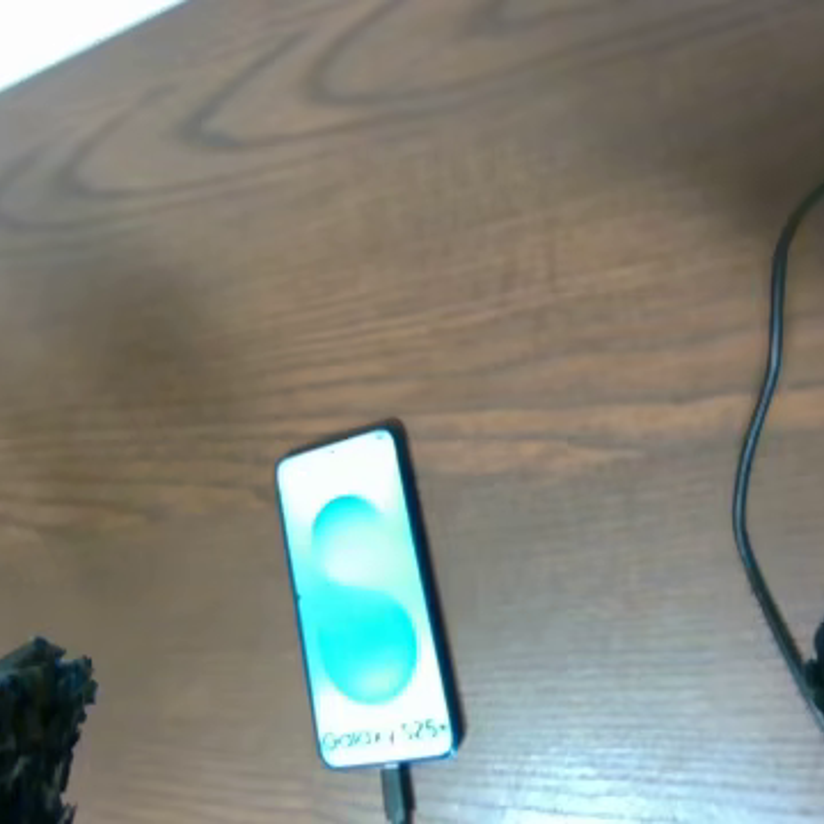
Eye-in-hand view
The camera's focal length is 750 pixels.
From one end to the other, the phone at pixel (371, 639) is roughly 16.1 centimetres.
